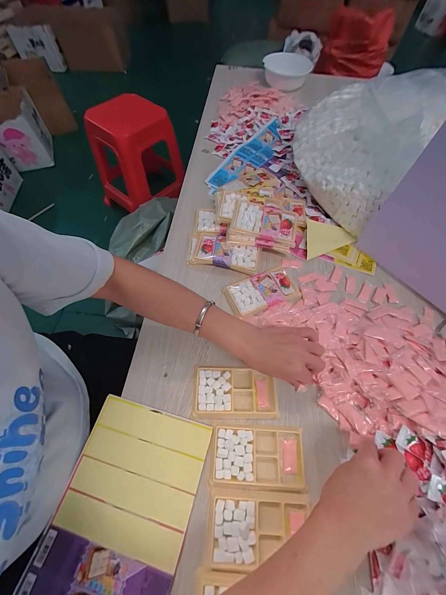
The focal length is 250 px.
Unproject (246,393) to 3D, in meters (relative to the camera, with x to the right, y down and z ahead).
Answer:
(0.038, 0.155, 0.398)

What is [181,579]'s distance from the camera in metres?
0.296

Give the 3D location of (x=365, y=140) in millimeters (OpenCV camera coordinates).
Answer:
(323, -355, 559)

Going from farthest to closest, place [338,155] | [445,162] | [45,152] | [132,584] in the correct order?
[45,152] → [338,155] → [445,162] → [132,584]

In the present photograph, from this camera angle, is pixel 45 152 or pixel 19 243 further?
pixel 45 152

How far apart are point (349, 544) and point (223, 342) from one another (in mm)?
253

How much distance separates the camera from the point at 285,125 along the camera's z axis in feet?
2.651

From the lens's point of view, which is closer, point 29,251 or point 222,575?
point 29,251

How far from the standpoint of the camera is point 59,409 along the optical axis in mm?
348

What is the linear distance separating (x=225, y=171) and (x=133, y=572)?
770mm

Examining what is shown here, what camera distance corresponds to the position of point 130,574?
11.63 inches

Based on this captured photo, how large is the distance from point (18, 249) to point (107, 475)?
1.035 feet

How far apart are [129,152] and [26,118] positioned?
1.060 m

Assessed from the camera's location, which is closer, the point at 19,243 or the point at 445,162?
the point at 19,243

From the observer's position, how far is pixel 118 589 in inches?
11.44

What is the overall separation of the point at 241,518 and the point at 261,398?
150 mm

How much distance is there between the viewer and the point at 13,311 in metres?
0.255

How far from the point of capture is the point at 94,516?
0.324 meters

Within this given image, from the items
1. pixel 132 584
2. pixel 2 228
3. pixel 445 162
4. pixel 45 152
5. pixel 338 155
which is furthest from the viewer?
pixel 45 152

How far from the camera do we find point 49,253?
0.264m

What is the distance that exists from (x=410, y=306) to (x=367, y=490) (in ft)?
1.196

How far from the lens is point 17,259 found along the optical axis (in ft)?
0.790

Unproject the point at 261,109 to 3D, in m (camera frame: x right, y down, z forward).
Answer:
(0.131, -0.638, 0.837)
